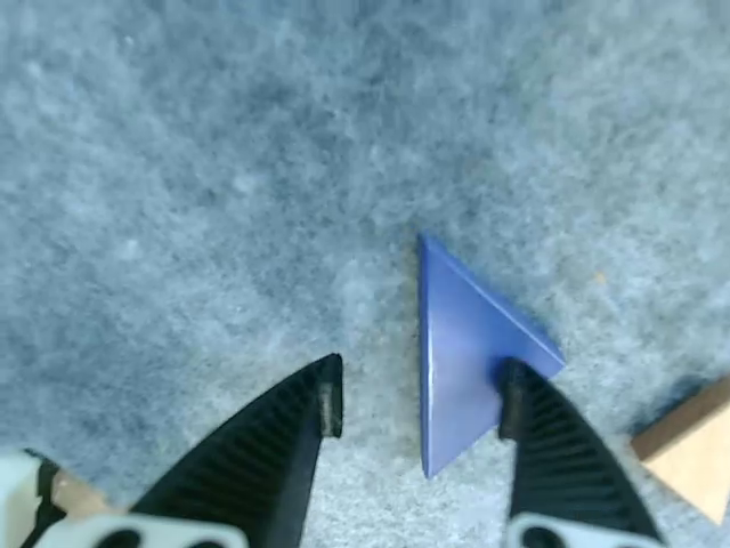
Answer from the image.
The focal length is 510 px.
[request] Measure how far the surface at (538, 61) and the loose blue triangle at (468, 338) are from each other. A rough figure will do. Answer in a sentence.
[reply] That's roughly 56 millimetres.
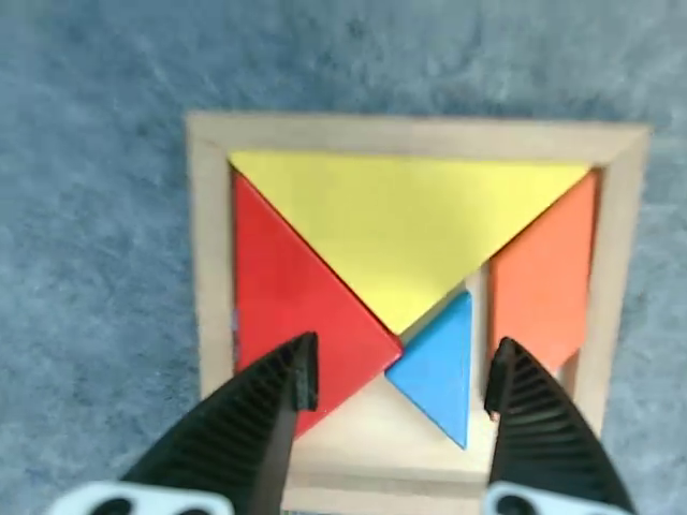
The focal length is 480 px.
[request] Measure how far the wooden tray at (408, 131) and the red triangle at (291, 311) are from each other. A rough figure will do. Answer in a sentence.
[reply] That's roughly 60 millimetres.
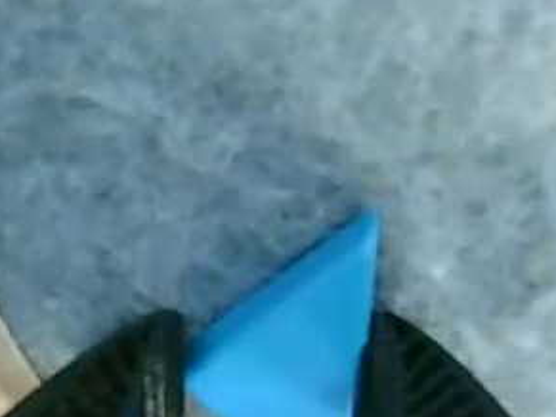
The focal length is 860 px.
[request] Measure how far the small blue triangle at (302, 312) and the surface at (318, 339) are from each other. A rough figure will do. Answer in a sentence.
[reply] That's roughly 4 millimetres.
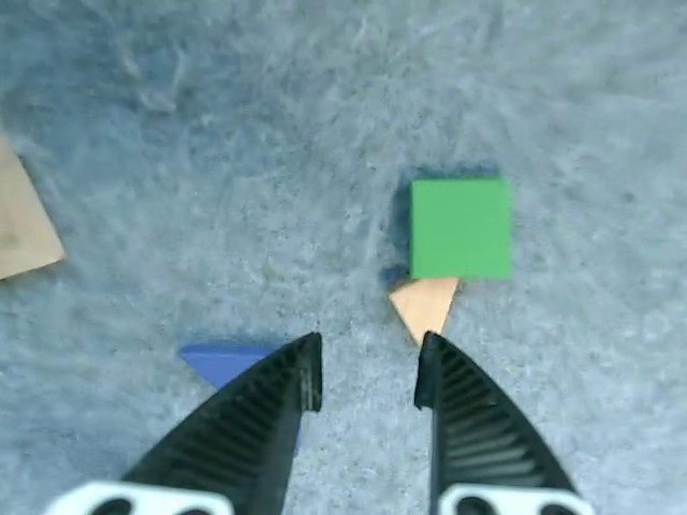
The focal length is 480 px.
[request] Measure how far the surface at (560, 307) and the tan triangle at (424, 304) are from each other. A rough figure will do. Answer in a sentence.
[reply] That's roughly 57 millimetres.
